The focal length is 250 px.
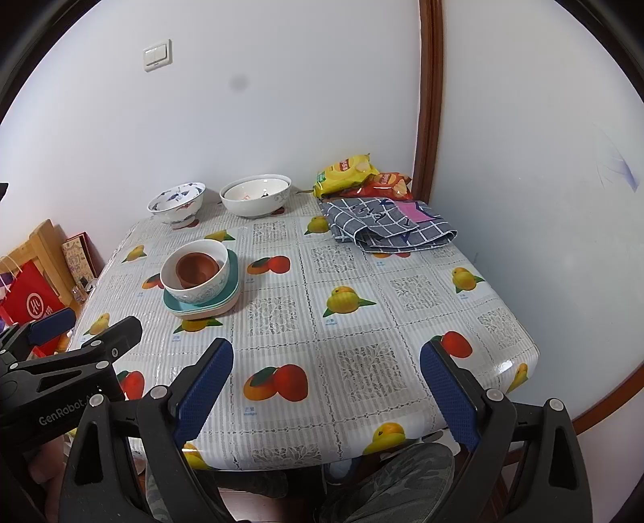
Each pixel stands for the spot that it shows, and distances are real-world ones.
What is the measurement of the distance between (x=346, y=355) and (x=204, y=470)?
26.2cm

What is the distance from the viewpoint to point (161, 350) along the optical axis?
0.311 metres

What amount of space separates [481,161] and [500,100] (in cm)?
18.5

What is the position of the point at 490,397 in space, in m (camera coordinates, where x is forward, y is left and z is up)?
(0.066, -0.059, -0.044)

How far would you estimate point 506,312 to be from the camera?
0.365 meters

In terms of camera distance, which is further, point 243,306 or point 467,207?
point 467,207

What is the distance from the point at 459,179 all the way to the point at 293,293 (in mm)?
577

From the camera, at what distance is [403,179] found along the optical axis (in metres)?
0.619

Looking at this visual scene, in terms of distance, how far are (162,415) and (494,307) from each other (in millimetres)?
477

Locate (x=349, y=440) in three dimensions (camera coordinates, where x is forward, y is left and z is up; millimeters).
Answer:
(239, -26, -191)

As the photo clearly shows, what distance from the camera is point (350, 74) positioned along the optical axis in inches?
21.53

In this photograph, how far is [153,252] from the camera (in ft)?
1.671

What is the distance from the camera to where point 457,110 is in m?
0.526

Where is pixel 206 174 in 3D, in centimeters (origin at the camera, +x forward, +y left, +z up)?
(65.0, 36.8, 30.5)

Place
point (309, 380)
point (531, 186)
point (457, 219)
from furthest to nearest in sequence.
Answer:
point (457, 219) > point (531, 186) > point (309, 380)

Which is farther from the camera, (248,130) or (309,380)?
(248,130)

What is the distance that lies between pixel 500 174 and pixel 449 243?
9.23 inches

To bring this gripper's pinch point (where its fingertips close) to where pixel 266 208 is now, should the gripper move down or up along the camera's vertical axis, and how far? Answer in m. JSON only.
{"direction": "up", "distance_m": 0.196}

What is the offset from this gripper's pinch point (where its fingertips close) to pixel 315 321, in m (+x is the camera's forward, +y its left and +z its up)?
(0.236, 0.019, -0.034)

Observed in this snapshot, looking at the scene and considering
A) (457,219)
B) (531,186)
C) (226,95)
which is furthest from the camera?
(457,219)

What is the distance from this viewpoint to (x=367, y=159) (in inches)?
24.43

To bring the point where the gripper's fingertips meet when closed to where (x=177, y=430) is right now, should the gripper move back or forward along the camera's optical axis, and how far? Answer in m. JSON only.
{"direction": "back", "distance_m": 0.072}

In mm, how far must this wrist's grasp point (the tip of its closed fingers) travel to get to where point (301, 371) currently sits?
201

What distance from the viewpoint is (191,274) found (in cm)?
36.0

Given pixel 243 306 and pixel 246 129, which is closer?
pixel 243 306

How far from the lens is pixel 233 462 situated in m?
0.212

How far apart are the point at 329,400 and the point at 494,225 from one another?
1.847ft
